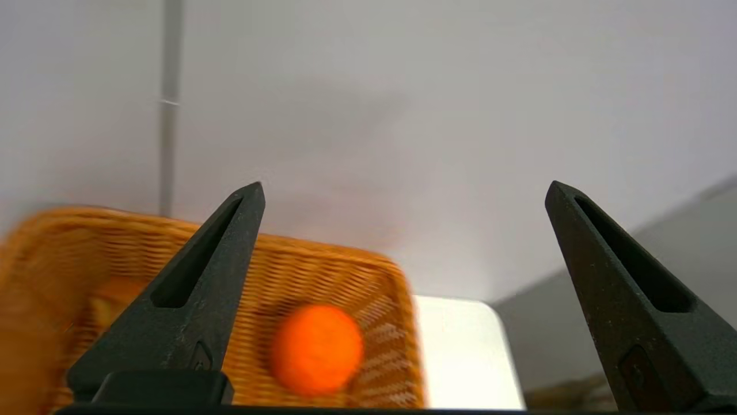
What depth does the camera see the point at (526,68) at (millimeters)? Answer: 212mm
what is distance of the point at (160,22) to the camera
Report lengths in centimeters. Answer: 16.8cm
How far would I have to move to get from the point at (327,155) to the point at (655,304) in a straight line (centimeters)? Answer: 20.3cm
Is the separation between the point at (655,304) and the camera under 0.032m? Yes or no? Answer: no
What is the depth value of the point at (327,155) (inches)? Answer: 9.9in
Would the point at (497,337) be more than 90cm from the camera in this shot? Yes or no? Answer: no
